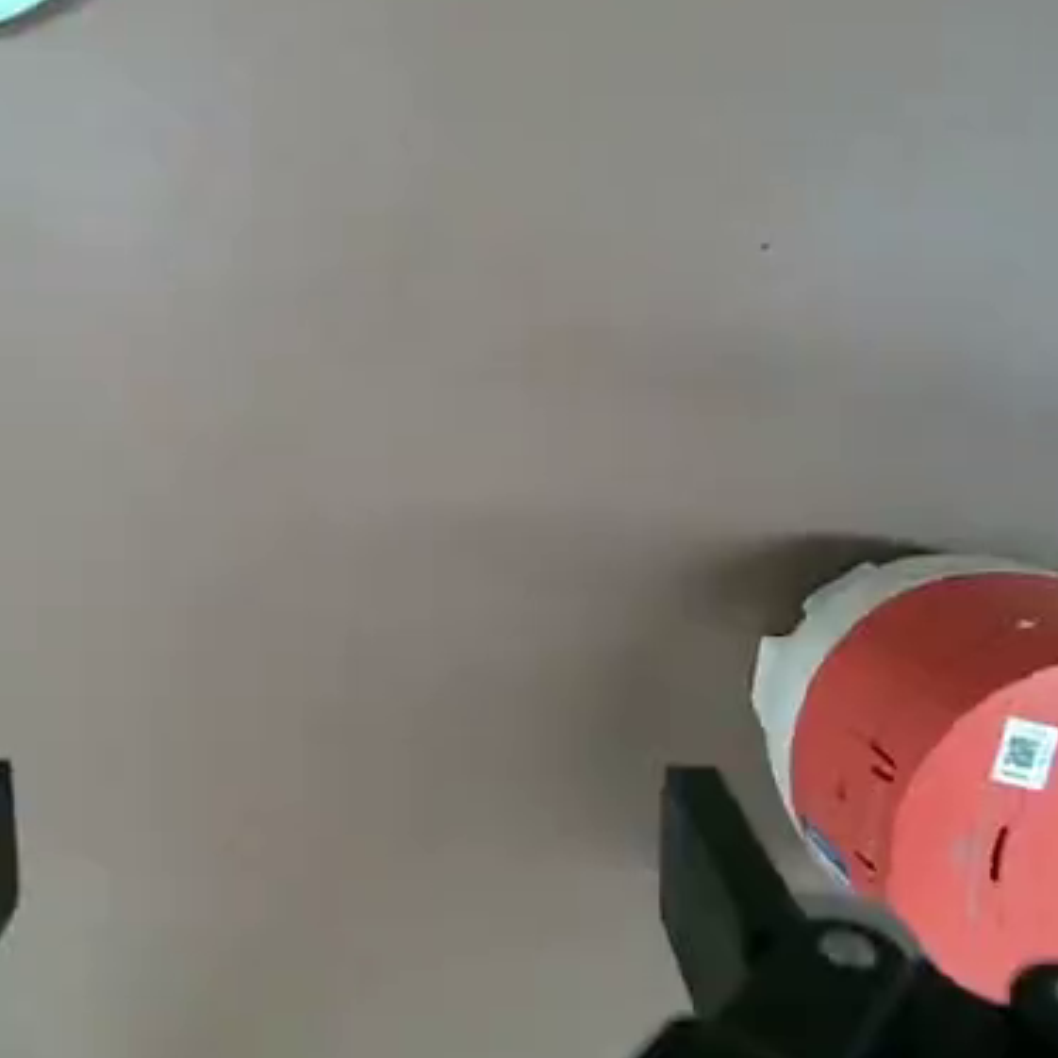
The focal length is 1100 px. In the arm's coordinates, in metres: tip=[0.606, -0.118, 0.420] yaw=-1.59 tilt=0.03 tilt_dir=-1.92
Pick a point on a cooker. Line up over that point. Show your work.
Cooker: at (1036, 782)
Where the gripper would land: (381, 412)
Error right in the image ≈ 0.251 m
Error up in the image ≈ -0.121 m
Image right, in the arm's axes = (cos(yaw), sin(yaw)) = (cos(-1.59), sin(-1.59)) = (-0.019, -1.000)
Image up, in the arm's axes = (-sin(yaw), cos(yaw)) = (1.000, -0.019)
Move = error right × image right + error up × image up = 0.251 × (-0.019, -1.000) + (-0.121) × (1.000, -0.019) = (-0.126, -0.249) m
Goal = tip + move = (0.606, -0.118) + (-0.126, -0.249) = (0.480, -0.367) m
Length of the move = √((-0.126)² + (-0.249)²) = 0.279 m
Lined up to begin with (within 0.02 m)? 0.279 ≥ 0.02, so no
